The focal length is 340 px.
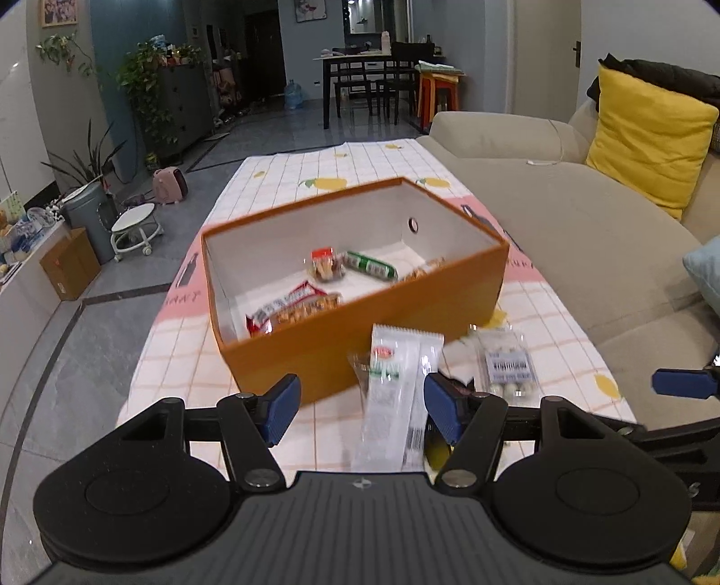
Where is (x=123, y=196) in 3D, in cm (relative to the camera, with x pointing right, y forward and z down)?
(-183.9, 202.3, -80.3)

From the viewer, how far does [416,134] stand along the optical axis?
264.5cm

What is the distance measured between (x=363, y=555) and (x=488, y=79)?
274.5 cm

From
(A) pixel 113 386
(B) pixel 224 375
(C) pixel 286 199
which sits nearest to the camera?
(B) pixel 224 375

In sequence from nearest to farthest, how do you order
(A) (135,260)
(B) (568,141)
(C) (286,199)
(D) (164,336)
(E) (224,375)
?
(E) (224,375), (D) (164,336), (C) (286,199), (B) (568,141), (A) (135,260)

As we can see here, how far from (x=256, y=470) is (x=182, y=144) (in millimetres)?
3376

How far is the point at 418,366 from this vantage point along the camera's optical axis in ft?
0.921

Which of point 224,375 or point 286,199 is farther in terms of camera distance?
point 286,199

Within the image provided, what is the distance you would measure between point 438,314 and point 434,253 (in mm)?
156

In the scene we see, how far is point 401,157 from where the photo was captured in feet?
2.892

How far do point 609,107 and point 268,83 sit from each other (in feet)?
18.117

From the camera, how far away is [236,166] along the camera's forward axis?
7.460 feet

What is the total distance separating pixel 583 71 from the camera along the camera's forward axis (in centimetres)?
110.2

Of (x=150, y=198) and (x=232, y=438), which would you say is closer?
(x=232, y=438)

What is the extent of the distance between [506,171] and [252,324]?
2.459 ft

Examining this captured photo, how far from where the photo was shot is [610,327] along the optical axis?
0.388 meters

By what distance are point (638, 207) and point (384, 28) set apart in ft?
16.451

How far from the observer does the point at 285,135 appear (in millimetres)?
2899

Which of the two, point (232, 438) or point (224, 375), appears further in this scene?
point (224, 375)

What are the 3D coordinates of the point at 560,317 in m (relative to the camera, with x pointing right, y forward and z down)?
(0.265, 0.392, 0.021)

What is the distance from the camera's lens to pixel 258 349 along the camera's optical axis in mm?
249

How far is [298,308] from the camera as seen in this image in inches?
14.79

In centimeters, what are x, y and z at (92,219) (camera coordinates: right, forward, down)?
(-131.0, 120.7, -39.6)
